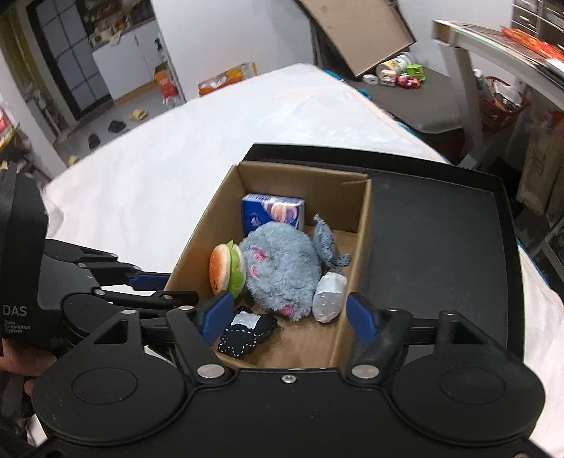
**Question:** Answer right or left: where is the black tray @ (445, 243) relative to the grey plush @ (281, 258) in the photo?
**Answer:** right

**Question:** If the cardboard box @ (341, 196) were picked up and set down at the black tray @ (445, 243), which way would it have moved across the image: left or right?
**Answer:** right

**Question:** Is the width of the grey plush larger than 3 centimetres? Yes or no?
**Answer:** yes

